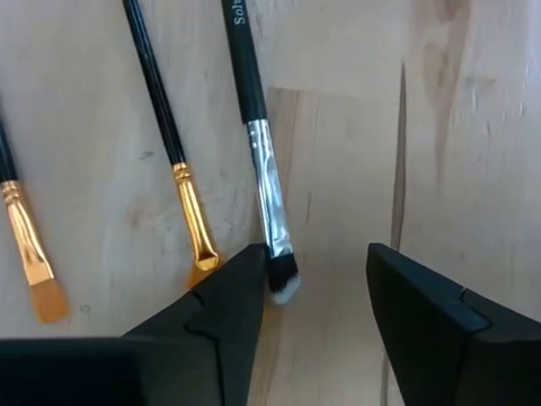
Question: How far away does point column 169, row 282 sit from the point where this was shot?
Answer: Point column 169, row 282 sits about 11.1 cm away.

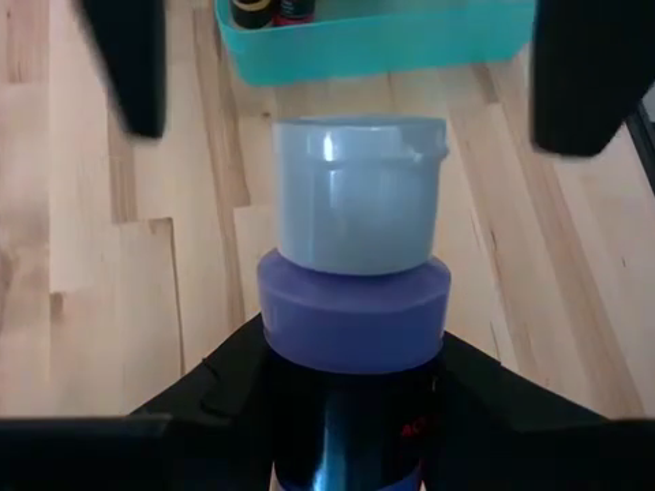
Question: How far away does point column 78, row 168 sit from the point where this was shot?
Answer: Point column 78, row 168 sits about 31.4 cm away.

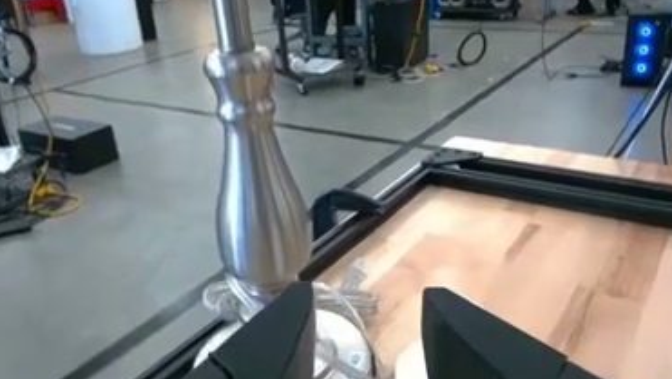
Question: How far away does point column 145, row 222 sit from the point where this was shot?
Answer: Point column 145, row 222 sits about 256.0 cm away.

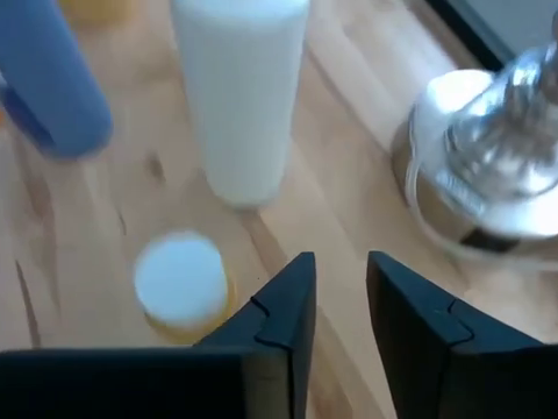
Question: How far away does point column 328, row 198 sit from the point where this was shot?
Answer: Point column 328, row 198 sits about 24.5 cm away.

